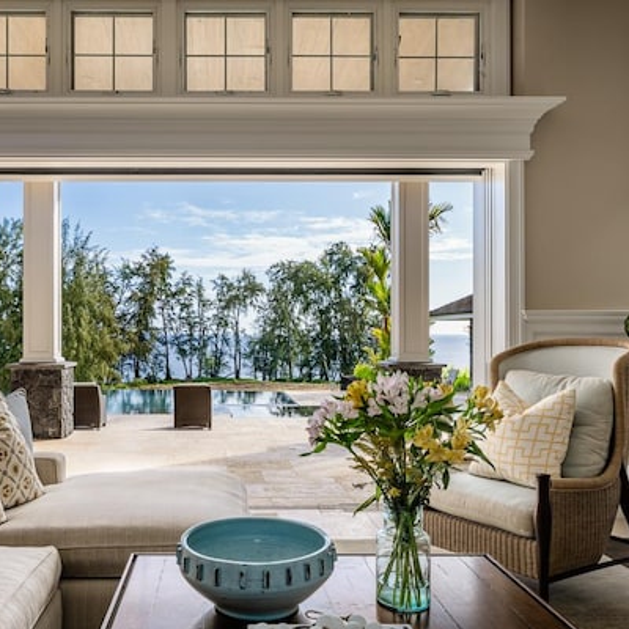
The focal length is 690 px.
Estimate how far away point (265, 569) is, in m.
1.492
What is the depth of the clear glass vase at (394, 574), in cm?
159.6
